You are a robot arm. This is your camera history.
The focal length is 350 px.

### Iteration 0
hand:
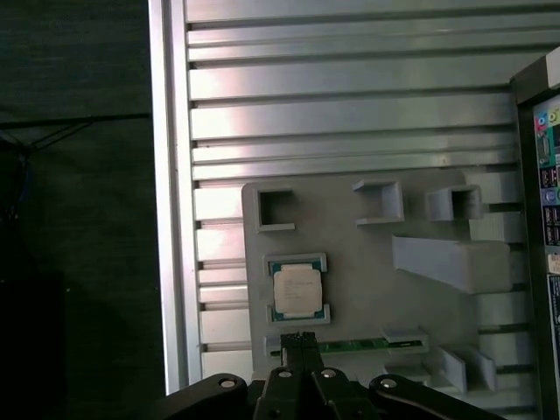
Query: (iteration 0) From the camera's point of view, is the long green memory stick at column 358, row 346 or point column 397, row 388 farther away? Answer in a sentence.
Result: In terms of distance to the camera, between point column 397, row 388 and the long green memory stick at column 358, row 346 the larger belongs to the long green memory stick at column 358, row 346.

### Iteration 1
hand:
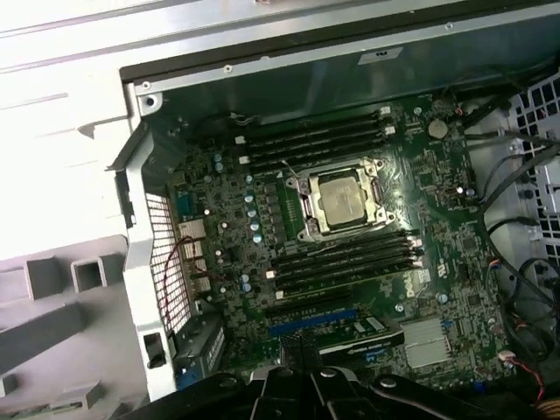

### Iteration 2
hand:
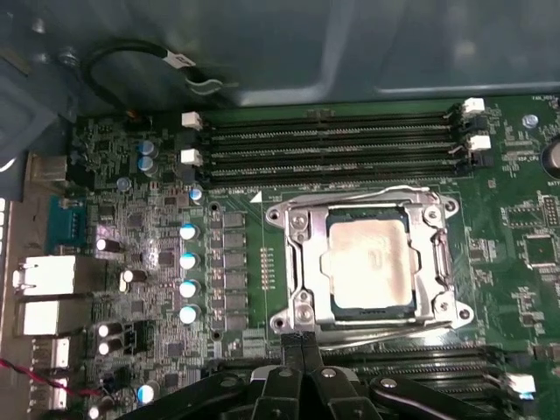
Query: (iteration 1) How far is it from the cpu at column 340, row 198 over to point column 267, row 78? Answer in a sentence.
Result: Between the cpu at column 340, row 198 and point column 267, row 78, the distance is 5.8 inches.
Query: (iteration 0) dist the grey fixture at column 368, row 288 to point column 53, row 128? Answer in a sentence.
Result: The segment joining the grey fixture at column 368, row 288 and point column 53, row 128 has a length of 46.5 inches.
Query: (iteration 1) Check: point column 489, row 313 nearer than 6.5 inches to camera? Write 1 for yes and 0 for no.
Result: 0
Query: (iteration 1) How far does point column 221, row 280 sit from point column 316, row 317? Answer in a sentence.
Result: The real-world distance between point column 316, row 317 and point column 221, row 280 is approximately 4.1 inches.
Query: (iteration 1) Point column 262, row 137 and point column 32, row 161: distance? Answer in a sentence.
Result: Taking depth into account, point column 262, row 137 and point column 32, row 161 are 9.9 inches apart.
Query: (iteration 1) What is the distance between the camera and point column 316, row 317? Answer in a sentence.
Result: The distance between the lens and point column 316, row 317 is 13.7 inches.
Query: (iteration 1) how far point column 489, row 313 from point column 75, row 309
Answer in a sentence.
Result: As the crow flies, point column 489, row 313 to point column 75, row 309 is 16.9 inches.
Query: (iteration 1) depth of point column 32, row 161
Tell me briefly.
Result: The depth of point column 32, row 161 is 14.6 inches.
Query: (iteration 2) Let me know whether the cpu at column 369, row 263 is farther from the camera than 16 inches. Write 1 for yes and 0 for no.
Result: 0
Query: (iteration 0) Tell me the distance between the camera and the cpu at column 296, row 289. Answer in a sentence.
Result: The camera sees the cpu at column 296, row 289 at a depth of 12.4 inches.
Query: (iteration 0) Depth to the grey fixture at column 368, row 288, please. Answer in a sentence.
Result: The range from the camera to the grey fixture at column 368, row 288 is 13.0 inches.
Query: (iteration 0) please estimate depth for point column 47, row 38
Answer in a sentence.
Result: Judging by eye, point column 47, row 38 is 48.1 inches from the camera.
